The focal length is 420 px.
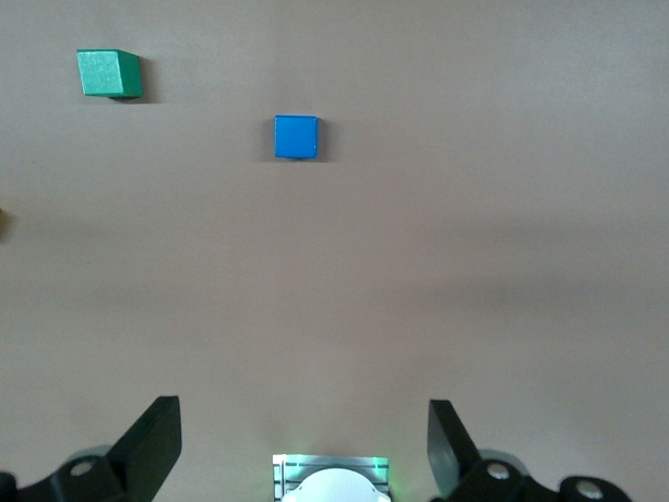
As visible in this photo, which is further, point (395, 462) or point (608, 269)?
point (395, 462)

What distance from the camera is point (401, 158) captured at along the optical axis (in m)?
0.563

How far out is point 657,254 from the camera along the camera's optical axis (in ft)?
1.948

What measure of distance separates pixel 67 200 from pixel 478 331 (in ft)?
2.049

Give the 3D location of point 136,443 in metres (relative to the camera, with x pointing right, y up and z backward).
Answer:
(-0.056, -0.054, -0.117)

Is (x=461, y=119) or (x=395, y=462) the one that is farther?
(x=395, y=462)

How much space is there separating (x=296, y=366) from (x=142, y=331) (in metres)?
0.243

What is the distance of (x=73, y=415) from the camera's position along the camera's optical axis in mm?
696

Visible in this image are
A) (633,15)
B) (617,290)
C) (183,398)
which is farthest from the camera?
(183,398)

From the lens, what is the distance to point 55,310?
2.101 feet

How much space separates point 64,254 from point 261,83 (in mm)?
379

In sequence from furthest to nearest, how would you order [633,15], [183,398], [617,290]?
[183,398]
[617,290]
[633,15]

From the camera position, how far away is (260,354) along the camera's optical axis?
65.5cm

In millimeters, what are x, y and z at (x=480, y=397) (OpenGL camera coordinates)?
(234, -235, -669)

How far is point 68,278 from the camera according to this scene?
24.57 inches

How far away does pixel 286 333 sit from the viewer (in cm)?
64.3

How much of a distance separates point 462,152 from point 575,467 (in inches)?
22.61

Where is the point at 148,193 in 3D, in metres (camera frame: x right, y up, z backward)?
(-0.257, 0.079, -0.584)

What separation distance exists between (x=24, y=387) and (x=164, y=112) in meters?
0.509

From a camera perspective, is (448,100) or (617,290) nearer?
(448,100)

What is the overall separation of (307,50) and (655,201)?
51.0 centimetres

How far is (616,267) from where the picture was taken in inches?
23.66

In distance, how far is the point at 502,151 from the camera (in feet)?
1.828
